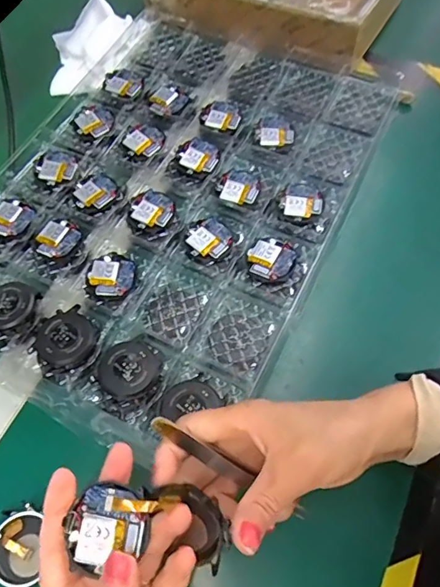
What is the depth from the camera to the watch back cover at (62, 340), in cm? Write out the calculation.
Opposite edges: (38, 362), (97, 325)
Physical size across the line of sight: about 5.4 cm
Size in pixels = sqrt((97 - 38)^2 + (362 - 325)^2) = 70 px
Focal length: about 460 px
Distance = focal length * physical size / size in pixels = 460 * 5.4 / 70 = 35.5 cm
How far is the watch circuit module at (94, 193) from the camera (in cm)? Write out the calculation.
Opposite edges: (71, 193), (122, 193)
Physical size across the line of sight: about 4.7 cm
Size in pixels = 122 - 71 = 51 px
Distance = focal length * physical size / size in pixels = 460 * 4.7 / 51 = 42.4 cm
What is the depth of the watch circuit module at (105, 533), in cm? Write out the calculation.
Opposite edges: (63, 528), (150, 528)
Physical size across the line of sight: about 4.2 cm
Size in pixels = 150 - 63 = 87 px
Distance = focal length * physical size / size in pixels = 460 * 4.2 / 87 = 22.2 cm
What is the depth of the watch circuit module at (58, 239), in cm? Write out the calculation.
Opposite edges: (34, 239), (81, 239)
Physical size across the line of sight: about 4.1 cm
Size in pixels = 81 - 34 = 47 px
Distance = focal length * physical size / size in pixels = 460 * 4.1 / 47 = 40.1 cm
